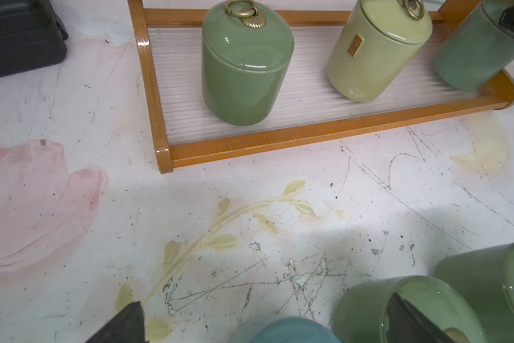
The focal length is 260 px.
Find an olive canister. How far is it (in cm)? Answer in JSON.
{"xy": [388, 29], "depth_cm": 23.7}
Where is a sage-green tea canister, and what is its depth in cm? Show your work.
Location: (246, 32)
Edges: (202, 61), (289, 61)
Size in pixels = 289 - 202 = 87 px
Actual size ≈ 7.0 cm
Distance = focal length · actual size / size in pixels = 260 · 7.0 / 87 = 20.9 cm
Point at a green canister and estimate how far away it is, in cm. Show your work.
Location: (481, 47)
Edges: (463, 20), (502, 68)
Size in pixels = √((502 - 463)² + (68 - 20)²) = 62 px
Actual size ≈ 7.7 cm
Distance = focal length · actual size / size in pixels = 260 · 7.7 / 62 = 32.3 cm
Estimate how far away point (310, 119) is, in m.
0.299
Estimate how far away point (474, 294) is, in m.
0.208
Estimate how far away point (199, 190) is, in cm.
23.9
